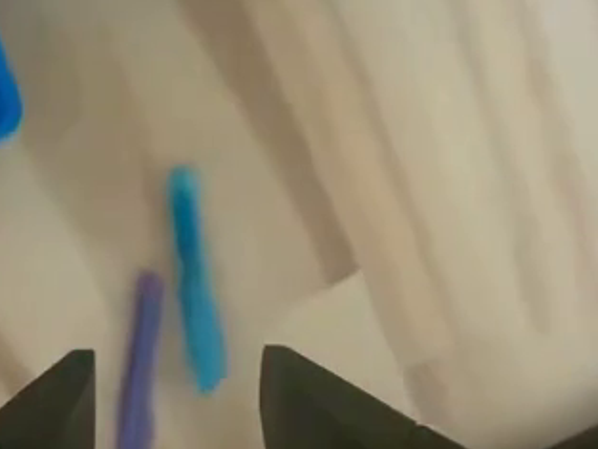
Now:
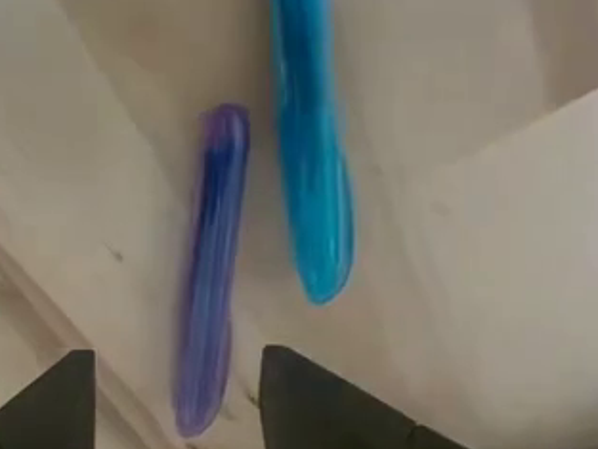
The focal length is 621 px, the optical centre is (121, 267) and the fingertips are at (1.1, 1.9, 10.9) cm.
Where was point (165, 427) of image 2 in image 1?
out of view
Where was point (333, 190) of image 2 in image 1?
[210, 322]
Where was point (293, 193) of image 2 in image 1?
[187, 324]
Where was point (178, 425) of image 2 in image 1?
out of view
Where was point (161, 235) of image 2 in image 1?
[111, 346]
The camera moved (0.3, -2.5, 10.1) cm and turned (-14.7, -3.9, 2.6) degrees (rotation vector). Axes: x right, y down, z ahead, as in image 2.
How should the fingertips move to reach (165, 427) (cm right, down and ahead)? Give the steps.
Match in image 1: out of view, so can't triangulate
Depth ≈ 18.4 cm
Right of the camera = (x - centre x) * depth / focal length = (165 - 121) * 18.4 / 621 = 1.3 cm
Down from the camera = (y - centre y) * depth / focal length = (427 - 267) * 18.4 / 621 = 4.7 cm
From the fingertips = (right, down, depth) - fingertips = (1.3, 4.7, 18.4) - (1.1, 1.9, 10.9) = (0.2, 2.8, 7.5) cm
Between the fingers? no
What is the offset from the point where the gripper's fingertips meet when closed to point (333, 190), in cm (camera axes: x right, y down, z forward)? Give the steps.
Match in image 1: (210, 322)
Lens distortion: small
Without the rotation = (210, 322) rotated by (14.7, 3.9, -2.6) degrees = (254, 156)
Shift in x = 254 - 333 = -79 px
Pixels from centre = 254 - 121 = 133 px
Depth = (focal length * move right - pixels from centre * move ahead) / shift = (621 * 0.3 - 133 * 10.1) / (-79) = (186.3 - 1343.3) / (-79) = -1157 / (-79) = 14.6 cm
Right of the camera = (x - centre x) * depth / focal length = (333 - 121) * 14.6 / 621 = 5.0 cm
Down from the camera = (y - centre y) * depth / focal length = (190 - 267) * 14.6 / 621 = -1.8 cm
From the fingertips = (right, down, depth) - fingertips = (5.0, -1.8, 14.6) - (1.1, 1.9, 10.9) = (3.9, -3.7, 3.7) cm
Between the fingers? no
